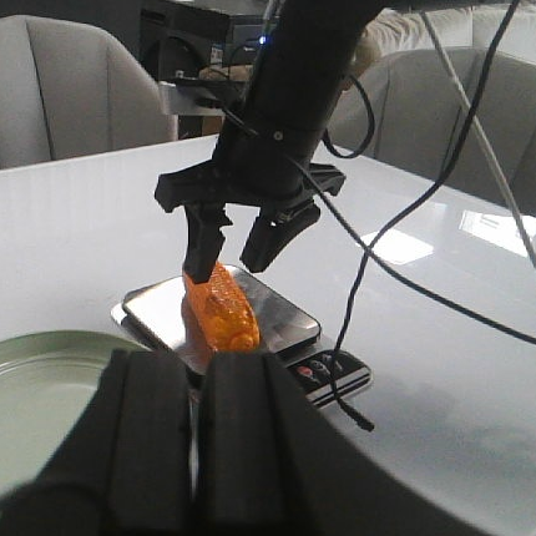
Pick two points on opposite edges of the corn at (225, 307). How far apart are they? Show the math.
Actual span ≈ 4.5 cm
Edge pixels: (197, 322), (246, 297)
Span in pixels = sqrt((246 - 197)^2 + (322 - 297)^2) = 55 px
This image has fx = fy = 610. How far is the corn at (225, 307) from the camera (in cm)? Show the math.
Depth = focal length * actual span / span in pixels = 610 * 4.5 / 55 = 49.9 cm
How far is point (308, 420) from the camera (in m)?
0.08
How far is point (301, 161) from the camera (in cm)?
40.6
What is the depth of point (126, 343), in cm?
51.7
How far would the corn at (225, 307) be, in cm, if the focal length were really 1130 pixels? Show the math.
Depth = focal length * actual span / span in pixels = 1130 * 4.5 / 55 = 92.5 cm
